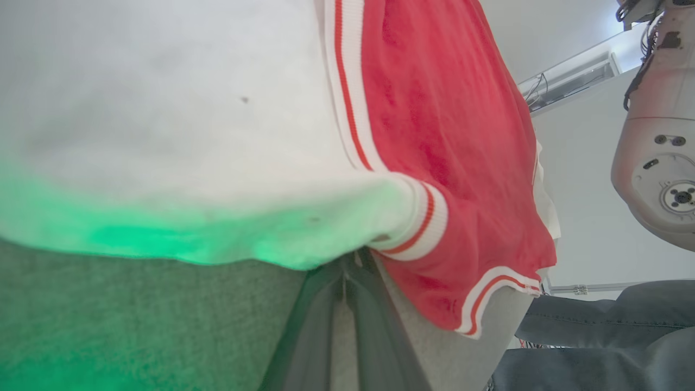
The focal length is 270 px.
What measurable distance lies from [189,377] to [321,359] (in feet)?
0.111

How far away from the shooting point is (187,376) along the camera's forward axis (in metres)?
0.062

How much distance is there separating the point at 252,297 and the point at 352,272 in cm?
2.9

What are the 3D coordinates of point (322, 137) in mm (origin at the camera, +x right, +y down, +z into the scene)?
(-8, -16, 88)

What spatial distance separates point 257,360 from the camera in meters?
0.075

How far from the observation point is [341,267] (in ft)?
0.260

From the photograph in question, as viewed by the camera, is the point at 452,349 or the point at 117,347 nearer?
the point at 117,347

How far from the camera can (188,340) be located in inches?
2.55

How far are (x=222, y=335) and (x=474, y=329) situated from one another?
0.434ft

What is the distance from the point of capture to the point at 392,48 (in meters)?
0.124

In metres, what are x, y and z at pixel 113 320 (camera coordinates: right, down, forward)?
(-0.050, 0.029, 0.055)

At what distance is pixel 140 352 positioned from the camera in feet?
0.189

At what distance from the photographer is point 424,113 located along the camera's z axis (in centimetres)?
12.8

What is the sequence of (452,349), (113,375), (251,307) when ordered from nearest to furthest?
1. (113,375)
2. (251,307)
3. (452,349)

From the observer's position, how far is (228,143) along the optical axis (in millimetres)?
68

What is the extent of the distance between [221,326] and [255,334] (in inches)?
0.42

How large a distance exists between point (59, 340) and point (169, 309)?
2.0cm

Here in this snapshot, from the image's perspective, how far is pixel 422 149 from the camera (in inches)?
4.95

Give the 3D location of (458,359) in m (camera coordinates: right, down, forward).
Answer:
(0.067, 0.103, 0.154)

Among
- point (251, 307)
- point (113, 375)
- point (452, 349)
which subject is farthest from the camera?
point (452, 349)

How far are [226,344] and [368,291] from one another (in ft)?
0.135

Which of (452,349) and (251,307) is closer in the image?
(251,307)

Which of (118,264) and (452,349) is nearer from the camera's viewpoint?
(118,264)
